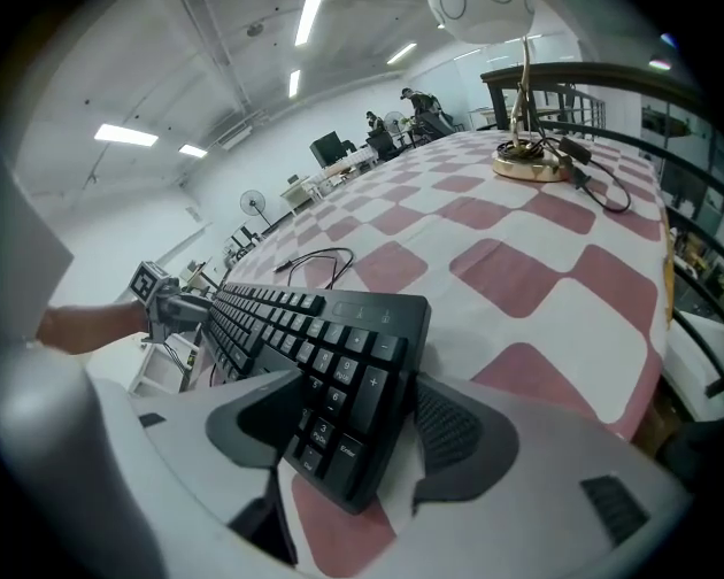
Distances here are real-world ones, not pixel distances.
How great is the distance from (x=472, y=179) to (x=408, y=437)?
36.8cm

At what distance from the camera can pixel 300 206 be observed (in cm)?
515.4

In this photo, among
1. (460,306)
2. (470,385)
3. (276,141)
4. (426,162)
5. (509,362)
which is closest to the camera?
(470,385)

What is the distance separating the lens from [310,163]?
4.586 metres

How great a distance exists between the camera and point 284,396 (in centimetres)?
6.7

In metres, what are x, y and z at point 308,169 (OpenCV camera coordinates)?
(-1.654, -3.761, 4.654)

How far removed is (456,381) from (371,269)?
0.154 m

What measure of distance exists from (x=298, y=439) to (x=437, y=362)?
0.101 m

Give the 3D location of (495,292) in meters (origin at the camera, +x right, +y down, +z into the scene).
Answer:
(0.107, 0.002, 0.119)

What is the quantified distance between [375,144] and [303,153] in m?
2.620

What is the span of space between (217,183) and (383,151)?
4.951m

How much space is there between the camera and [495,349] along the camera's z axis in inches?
3.75

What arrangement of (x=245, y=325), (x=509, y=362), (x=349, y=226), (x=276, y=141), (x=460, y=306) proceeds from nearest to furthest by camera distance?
(x=509, y=362)
(x=460, y=306)
(x=245, y=325)
(x=349, y=226)
(x=276, y=141)

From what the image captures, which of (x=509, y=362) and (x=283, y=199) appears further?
(x=283, y=199)

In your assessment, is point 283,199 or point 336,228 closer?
point 336,228

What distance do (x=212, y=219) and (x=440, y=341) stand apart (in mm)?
6866

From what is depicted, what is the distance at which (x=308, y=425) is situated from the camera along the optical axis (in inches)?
3.30

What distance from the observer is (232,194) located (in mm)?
4239

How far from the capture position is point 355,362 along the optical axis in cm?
9.8

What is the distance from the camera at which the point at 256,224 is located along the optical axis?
16.284 ft

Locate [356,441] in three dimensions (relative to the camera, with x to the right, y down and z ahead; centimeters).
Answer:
(-0.2, 7.7, 7.1)

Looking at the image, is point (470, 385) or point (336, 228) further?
point (336, 228)

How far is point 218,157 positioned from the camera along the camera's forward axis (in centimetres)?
352.1
